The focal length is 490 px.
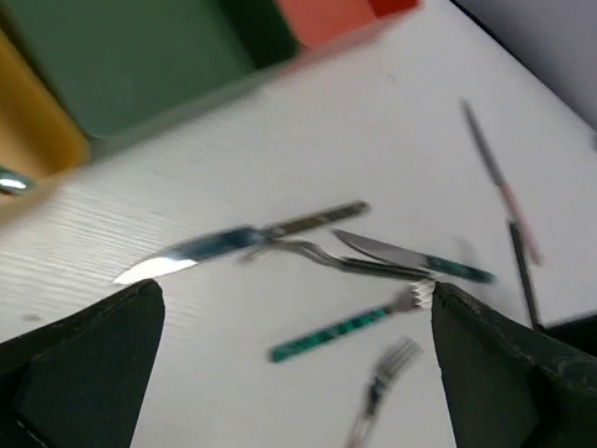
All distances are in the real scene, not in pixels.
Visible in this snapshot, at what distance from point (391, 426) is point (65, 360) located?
0.390 m

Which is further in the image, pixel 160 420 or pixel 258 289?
pixel 258 289

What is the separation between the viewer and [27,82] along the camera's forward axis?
0.268m

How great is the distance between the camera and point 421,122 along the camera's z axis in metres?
0.539

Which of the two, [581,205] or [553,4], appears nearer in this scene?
[553,4]

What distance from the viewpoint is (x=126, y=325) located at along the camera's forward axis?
122 millimetres

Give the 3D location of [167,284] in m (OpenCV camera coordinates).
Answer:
(-0.091, 0.042, 0.337)

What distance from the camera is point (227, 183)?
38.1cm

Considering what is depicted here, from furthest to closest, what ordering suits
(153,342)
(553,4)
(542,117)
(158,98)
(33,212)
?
(542,117) → (553,4) → (158,98) → (33,212) → (153,342)

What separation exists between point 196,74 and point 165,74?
26 mm

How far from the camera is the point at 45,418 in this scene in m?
0.086

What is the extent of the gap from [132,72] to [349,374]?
29.5 cm

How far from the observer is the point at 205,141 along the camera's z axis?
37.8 cm

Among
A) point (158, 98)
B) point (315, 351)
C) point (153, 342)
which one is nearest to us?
point (153, 342)

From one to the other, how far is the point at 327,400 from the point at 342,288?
0.313 ft

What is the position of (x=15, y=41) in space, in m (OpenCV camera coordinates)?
(-0.150, -0.097, 0.262)

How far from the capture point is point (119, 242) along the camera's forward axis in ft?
1.062

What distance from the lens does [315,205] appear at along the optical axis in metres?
0.426

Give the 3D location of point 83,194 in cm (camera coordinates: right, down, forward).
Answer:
(-13.9, -1.9, 31.7)

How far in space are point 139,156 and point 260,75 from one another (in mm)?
104

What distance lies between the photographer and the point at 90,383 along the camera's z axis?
103mm

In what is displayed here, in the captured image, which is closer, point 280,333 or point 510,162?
point 280,333

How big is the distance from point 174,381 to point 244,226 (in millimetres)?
125
